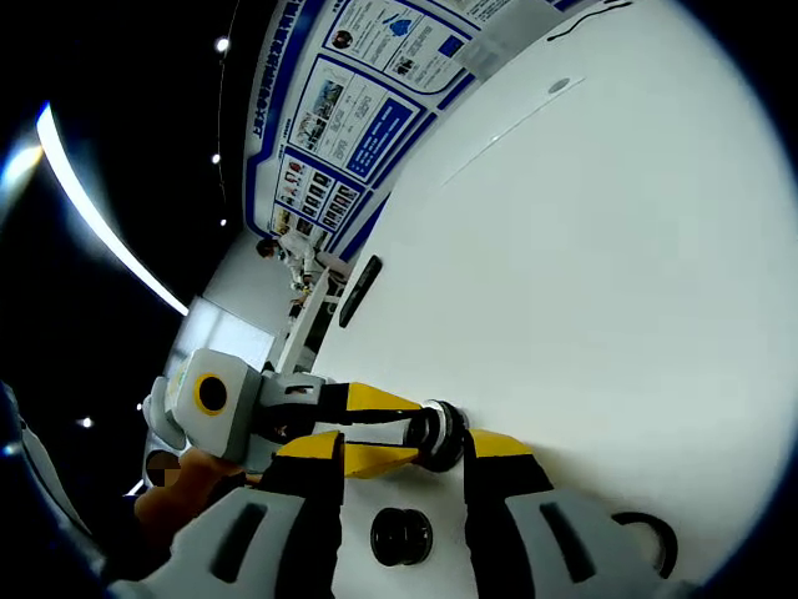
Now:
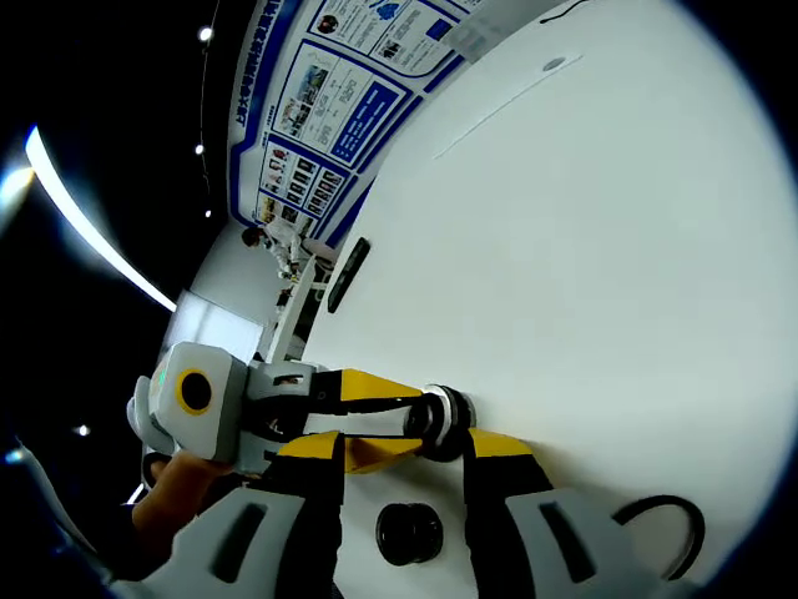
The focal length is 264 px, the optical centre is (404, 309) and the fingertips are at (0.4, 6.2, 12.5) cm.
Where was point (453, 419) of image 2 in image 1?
[448, 431]
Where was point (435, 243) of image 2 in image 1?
[443, 266]
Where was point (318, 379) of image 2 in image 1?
[327, 391]
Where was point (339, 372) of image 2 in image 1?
[347, 385]
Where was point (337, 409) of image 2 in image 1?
[342, 419]
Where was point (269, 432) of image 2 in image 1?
[277, 436]
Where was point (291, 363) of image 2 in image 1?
[302, 375]
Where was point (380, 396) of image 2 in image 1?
[383, 407]
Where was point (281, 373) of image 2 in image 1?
[292, 383]
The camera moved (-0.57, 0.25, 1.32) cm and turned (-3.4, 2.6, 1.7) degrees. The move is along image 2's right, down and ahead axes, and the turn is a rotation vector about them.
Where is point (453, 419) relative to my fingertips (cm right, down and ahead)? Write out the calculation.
Same point in image 1: (448, 431)
Lens distortion: small
Corrected for the turn = (448, 431) rotated by (3.4, -2.6, -1.7) degrees = (438, 411)
Disparity in x = 438 - 453 = -15 px
Pixels from centre = 438 - 404 = 34 px
Depth = (focal length * move right - pixels from centre * move ahead) / disparity = (264 * (-0.57) - 34 * 1.32) / (-15) = (-150.48 - 44.88) / (-15) = -195.36 / (-15) = 13.0 cm
Right of the camera ~ 2.6 cm
Down from the camera ~ 5.9 cm
Offset = (right, down, depth) - fingertips = (2.6, 5.9, 13.0) - (0.4, 6.2, 12.5) = (2.2, -0.3, 0.5) cm
Between the fingers? maybe
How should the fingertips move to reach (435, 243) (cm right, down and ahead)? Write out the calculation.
Same point in image 1: (443, 266)
Lens distortion: small
Corrected for the turn = (443, 266) rotated by (3.4, -2.6, -1.7) degrees = (430, 249)
Disparity in y = 249 - 243 = 6 px, too small to triangulate
Depth by eye ~ 25.6 cm
Right of the camera = (x - centre x) * depth / focal length = (435 - 404) * 25.6 / 264 = 3.0 cm
Down from the camera = (y - centre y) * depth / focal length = (243 - 309) * 25.6 / 264 = -6.4 cm
Offset = (right, down, depth) - fingertips = (3.0, -6.4, 25.6) - (0.4, 6.2, 12.5) = (2.6, -12.6, 13.1) cm
Between the fingers? no
